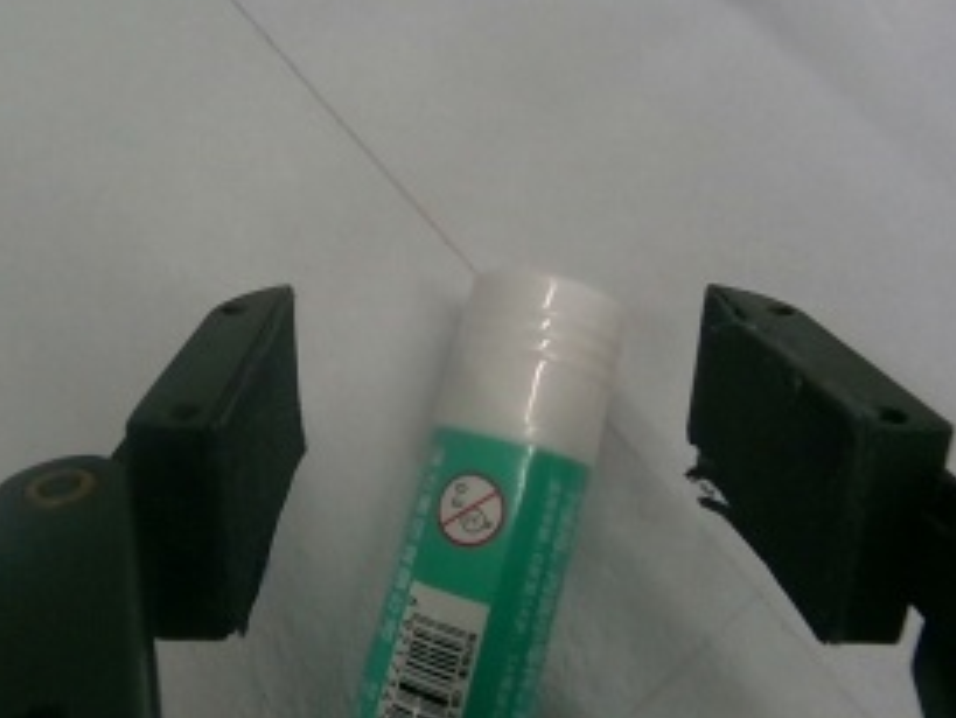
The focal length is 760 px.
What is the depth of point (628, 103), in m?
0.15
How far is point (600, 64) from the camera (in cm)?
15.2
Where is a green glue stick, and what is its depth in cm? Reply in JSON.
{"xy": [453, 670], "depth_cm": 9.8}
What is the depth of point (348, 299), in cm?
14.0
